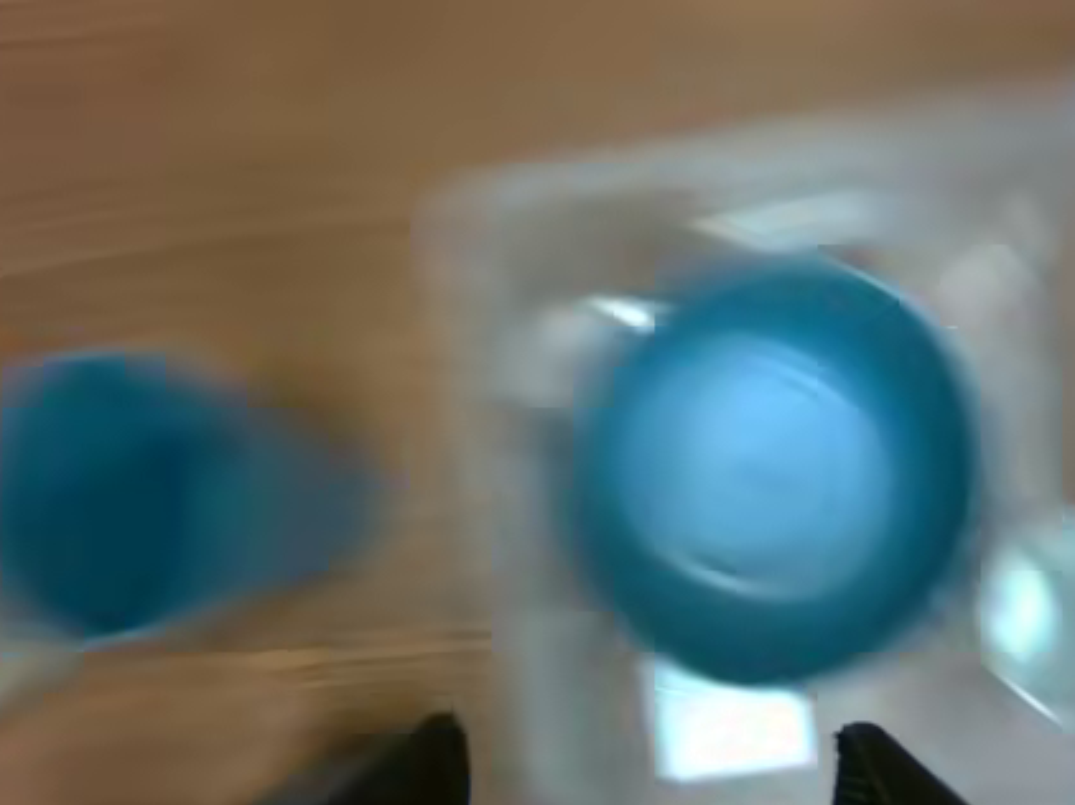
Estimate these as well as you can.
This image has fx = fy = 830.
(1) In the real world, how wide is the inner blue cup at <770, 492>?
Solution: 163mm
(2) Checking: how far is the inner blue cup at <770, 492> from the outer blue cup at <154, 505>?
Solution: 266mm
(3) Compute the depth of the outer blue cup at <154, 505> in camera coordinates.
Solution: 347mm
(4) For this image, determine the depth of the inner blue cup at <770, 492>.
Solution: 378mm
